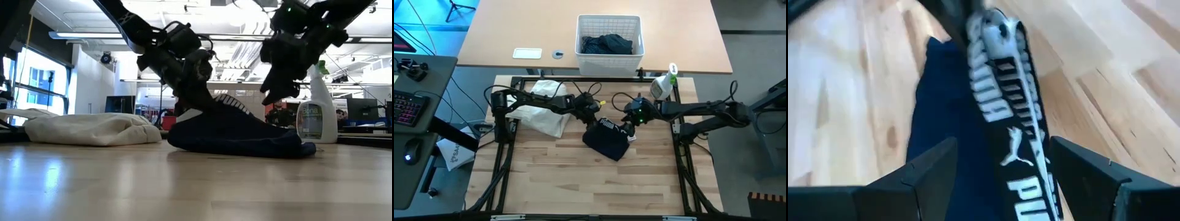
How far should the end effector advance along its axis to be level with the black waistband bearing white lettering @ x=1017, y=117 (cm)? Reply in plain English.

3.3 centimetres in the pointing direction.

Vertically, in the tool's frame, how far is it from the tool tip's line to the black waistband bearing white lettering @ x=1017, y=117 (cm)? Reply in plain English.

Should be 0.3 centimetres up.

Left or right of the claw is the black waistband bearing white lettering @ x=1017, y=117? Reply in plain English.

Looks like right.

